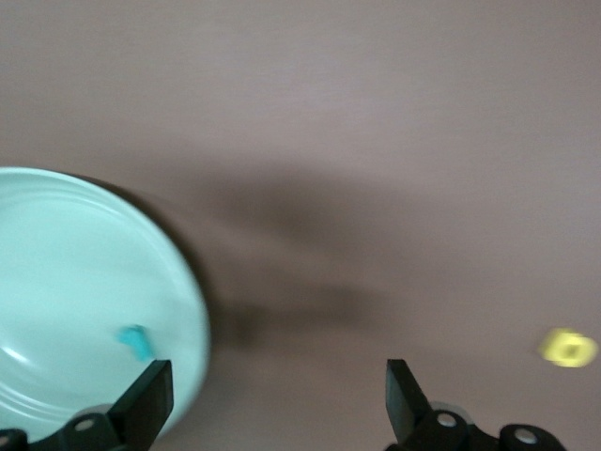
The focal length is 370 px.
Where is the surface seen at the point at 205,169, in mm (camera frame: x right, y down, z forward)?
(-61, -37, 226)

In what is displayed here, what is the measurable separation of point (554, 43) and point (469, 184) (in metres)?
0.091

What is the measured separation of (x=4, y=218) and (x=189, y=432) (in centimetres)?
19.6

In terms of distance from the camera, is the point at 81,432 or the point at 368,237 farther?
the point at 368,237

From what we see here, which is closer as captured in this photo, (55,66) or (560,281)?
(55,66)

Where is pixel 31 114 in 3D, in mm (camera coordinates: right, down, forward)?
(-164, -70, 217)

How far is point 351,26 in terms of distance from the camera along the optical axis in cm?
20.6

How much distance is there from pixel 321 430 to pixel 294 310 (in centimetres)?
10.3

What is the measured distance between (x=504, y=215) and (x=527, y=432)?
0.168 meters

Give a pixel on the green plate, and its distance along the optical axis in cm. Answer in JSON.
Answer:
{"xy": [57, 243], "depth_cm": 23.3}

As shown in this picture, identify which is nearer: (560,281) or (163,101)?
(163,101)

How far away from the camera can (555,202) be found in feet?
0.760

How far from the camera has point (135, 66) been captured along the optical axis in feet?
0.692

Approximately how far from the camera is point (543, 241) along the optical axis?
0.238 meters

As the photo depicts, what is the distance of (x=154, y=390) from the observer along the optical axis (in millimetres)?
131

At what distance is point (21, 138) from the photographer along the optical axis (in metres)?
0.221

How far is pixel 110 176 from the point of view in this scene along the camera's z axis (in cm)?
22.7

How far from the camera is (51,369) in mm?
255
